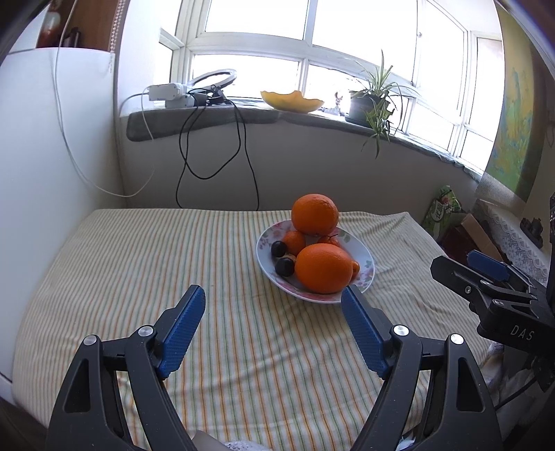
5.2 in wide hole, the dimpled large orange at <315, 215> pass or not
yes

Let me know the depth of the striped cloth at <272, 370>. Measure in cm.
About 18.5 cm.

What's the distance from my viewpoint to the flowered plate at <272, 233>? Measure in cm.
Close to 33.6 cm.

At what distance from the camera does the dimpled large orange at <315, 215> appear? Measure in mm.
Its depth is about 300 mm.

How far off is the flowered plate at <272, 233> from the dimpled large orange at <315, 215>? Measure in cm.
About 7.5 cm.

